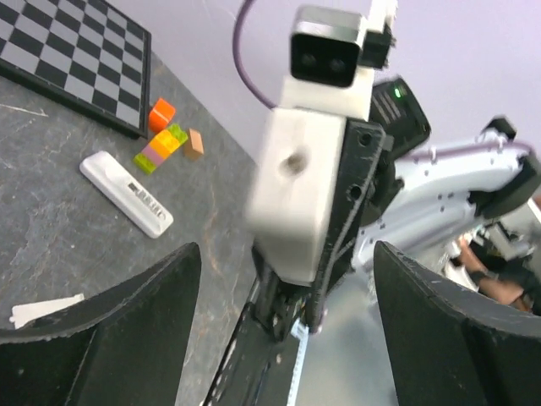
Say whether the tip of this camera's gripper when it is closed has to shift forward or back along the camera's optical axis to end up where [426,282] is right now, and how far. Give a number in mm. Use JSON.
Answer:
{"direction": "back", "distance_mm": 53}

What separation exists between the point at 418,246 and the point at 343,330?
252 mm

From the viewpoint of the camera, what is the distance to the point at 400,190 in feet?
1.24

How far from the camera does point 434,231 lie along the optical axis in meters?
0.52

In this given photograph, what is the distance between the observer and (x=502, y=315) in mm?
73

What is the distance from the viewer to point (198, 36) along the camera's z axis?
75.7cm

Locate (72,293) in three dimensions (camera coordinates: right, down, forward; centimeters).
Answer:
(-20.1, 9.1, 38.0)

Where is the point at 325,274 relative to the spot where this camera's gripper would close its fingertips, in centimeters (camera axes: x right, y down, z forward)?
(2.1, 1.7, 3.5)

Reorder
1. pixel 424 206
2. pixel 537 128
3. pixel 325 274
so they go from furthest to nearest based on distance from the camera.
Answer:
1. pixel 537 128
2. pixel 424 206
3. pixel 325 274

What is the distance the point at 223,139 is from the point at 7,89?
0.39 meters

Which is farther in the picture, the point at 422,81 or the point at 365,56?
the point at 422,81

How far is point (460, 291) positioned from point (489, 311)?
0.049 feet

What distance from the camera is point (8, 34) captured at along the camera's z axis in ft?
1.56

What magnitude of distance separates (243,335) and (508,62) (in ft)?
2.21

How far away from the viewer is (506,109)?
0.69m

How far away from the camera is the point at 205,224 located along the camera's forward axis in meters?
0.59

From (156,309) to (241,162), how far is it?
68.8cm

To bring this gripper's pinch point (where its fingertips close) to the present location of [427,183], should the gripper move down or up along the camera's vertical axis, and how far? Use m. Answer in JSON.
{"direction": "up", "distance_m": 0.040}

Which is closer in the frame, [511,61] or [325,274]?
[325,274]

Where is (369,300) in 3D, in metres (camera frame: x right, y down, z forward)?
(0.239, 0.235, 0.863)

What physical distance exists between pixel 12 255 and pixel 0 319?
0.205 feet

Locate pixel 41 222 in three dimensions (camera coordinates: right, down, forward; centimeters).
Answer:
(-24.2, 2.0, 39.8)

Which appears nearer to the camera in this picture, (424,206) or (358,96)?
(358,96)

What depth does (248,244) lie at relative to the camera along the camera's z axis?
0.64 meters

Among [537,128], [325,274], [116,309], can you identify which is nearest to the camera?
[116,309]

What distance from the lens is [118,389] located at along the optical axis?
7.7cm

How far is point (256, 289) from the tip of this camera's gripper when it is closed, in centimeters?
45.6
